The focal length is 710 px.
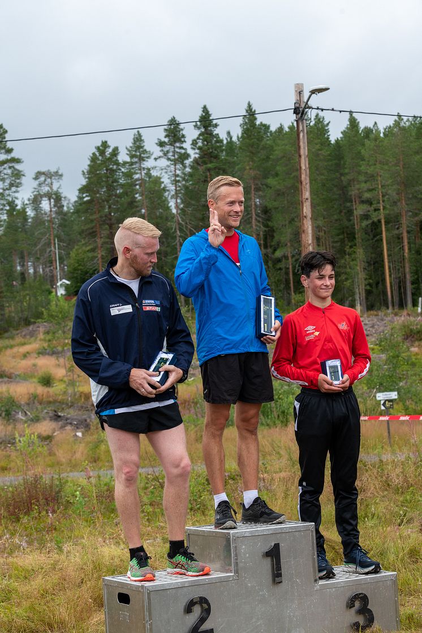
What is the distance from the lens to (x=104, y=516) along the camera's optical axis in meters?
8.98

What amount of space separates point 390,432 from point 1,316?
56.9 meters

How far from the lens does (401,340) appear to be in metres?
18.6

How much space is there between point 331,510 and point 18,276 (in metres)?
72.5

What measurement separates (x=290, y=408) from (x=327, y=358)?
11.5 metres

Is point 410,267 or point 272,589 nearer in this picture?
point 272,589

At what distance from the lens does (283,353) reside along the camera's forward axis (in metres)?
5.12

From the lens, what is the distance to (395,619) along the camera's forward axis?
495 centimetres

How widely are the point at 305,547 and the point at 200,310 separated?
68.1 inches

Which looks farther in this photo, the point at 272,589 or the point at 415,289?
the point at 415,289

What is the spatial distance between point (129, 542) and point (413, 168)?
179 feet

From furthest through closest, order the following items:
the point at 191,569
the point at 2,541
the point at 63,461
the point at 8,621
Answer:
the point at 63,461, the point at 2,541, the point at 8,621, the point at 191,569

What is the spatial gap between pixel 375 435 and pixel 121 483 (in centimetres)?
1031

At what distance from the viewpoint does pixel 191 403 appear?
832 inches

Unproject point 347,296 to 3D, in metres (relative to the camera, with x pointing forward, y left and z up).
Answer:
(63.84, -12.23, 1.78)

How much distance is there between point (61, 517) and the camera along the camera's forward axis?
867 centimetres

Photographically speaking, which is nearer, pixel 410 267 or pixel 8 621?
pixel 8 621

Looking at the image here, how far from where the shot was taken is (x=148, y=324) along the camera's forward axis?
4.45 metres

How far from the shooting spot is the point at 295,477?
348 inches

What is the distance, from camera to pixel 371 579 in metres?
4.85

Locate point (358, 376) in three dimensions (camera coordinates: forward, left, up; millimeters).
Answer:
(5078, -1058, -429)

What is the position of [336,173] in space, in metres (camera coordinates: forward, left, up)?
(61.66, -10.93, 12.38)

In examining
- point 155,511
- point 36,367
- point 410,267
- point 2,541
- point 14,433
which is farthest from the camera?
point 410,267
